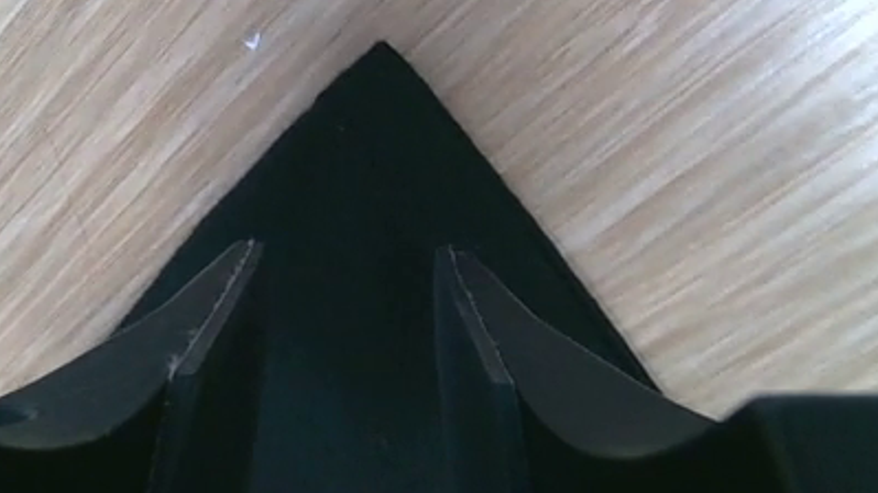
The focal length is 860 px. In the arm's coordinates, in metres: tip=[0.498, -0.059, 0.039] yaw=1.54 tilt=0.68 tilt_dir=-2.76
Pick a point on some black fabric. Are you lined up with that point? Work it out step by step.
Black fabric: pixel (375, 181)
Going straight down, the gripper lands at: (376, 230)
Gap right in the picture ~ 0.000 m
Gap up in the picture ~ 0.010 m
Picture right, in the arm's axes = (cos(yaw), sin(yaw)) = (cos(1.54), sin(1.54)) = (0.031, 1.000)
Picture up, in the arm's axes = (-sin(yaw), cos(yaw)) = (-1.000, 0.031)
Move = gap right * picture right + gap up * picture up = 0.000 * (0.031, 1.000) + 0.010 * (-1.000, 0.031) = (-0.010, 0.000) m
New position = tip + move = (0.498, -0.059) + (-0.010, 0.000) = (0.488, -0.059) m
Distance to move = sqrt((-0.010)**2 + 0.000**2) = 0.010 m
Lined up (within 0.02 m)? 0.010 < 0.02, so yes
